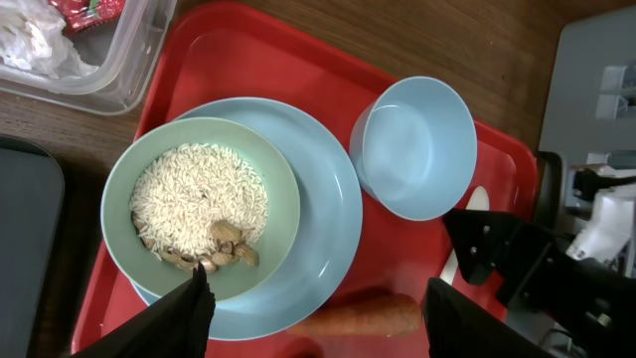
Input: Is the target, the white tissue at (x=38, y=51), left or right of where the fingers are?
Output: left
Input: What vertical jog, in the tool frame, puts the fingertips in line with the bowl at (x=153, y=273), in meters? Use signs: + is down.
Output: 0.073
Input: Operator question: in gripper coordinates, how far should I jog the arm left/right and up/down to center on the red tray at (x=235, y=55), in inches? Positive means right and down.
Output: [-2.6, -1.9]
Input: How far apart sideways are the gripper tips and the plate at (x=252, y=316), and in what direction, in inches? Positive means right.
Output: -2.1
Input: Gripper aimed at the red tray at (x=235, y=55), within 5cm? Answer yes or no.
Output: no
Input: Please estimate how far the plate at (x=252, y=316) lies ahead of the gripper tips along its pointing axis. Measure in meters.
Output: 0.115
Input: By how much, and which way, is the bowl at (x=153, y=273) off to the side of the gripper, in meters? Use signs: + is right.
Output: -0.106
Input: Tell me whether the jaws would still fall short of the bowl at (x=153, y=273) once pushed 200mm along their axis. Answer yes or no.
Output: no
